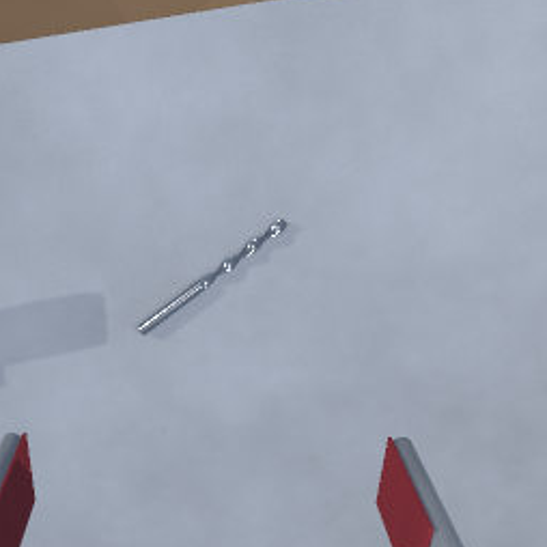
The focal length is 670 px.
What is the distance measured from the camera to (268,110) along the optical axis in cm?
23.5

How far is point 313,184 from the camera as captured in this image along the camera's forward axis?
245 millimetres

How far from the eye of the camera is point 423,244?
10.10 inches

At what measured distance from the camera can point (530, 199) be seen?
256mm

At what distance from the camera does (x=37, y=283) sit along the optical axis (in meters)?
0.243

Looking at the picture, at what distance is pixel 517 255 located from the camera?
26.2 cm

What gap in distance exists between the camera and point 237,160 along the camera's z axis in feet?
0.784

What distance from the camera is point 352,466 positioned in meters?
0.285

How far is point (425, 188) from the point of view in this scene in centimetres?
25.0
